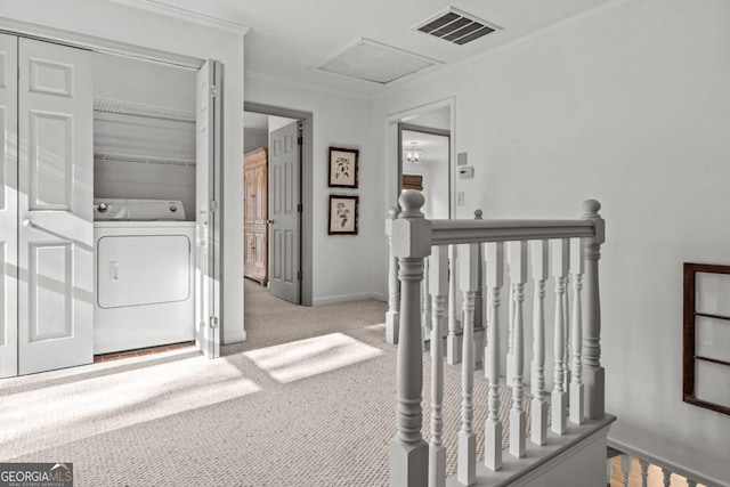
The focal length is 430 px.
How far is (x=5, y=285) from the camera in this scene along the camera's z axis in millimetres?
2582

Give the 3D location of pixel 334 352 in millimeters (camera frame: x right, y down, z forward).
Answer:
(-222, 803, 3160)

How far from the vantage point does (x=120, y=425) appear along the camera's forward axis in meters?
2.04

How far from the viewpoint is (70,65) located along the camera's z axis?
273cm

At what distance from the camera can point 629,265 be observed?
2838 millimetres

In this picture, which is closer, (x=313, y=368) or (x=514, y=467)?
(x=514, y=467)

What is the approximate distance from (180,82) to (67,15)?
0.97 m

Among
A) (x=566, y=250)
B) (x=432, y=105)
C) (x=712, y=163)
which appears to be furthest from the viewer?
(x=432, y=105)

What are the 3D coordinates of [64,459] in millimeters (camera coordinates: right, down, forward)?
(-1228, 881, 1761)

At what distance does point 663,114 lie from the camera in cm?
268

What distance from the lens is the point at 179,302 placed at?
11.0 feet

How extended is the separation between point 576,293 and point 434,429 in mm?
895

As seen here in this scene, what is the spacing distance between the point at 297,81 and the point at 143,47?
1.96 meters

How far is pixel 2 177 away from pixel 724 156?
13.7 feet

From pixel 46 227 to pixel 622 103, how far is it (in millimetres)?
3822

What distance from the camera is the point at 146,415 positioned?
2.15 m

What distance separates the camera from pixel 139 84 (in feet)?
11.3

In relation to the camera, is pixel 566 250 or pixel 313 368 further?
pixel 313 368

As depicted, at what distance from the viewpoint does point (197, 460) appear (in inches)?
69.2

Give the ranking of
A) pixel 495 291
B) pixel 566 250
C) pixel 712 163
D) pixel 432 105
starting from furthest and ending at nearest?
pixel 432 105 → pixel 712 163 → pixel 566 250 → pixel 495 291

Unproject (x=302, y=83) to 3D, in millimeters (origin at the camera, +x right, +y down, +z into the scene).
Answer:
(-680, -1746, 4711)

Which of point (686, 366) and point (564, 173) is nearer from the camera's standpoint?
point (686, 366)

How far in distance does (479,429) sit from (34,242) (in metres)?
2.80
